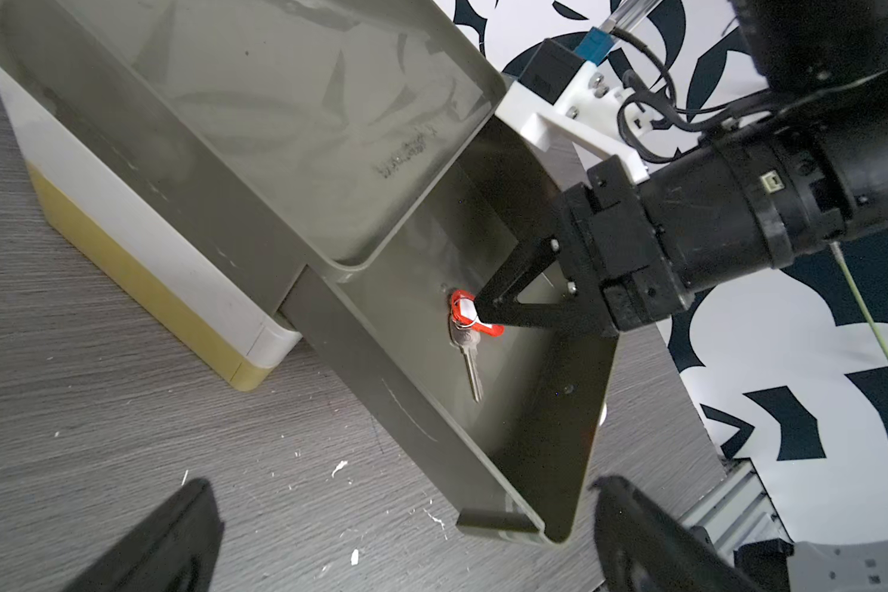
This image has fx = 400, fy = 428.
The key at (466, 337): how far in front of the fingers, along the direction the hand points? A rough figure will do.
Counting only the direction the gripper points, the key at (466, 337) is ahead of the jaw tips by 0.15 m.

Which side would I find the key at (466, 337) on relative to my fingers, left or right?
The side of the gripper that the key at (466, 337) is on is the right.

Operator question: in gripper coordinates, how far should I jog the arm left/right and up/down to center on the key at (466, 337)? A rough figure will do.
The sideways and vertical offset from the gripper's axis to the key at (466, 337) is 0.04 m right and 0.06 m down.

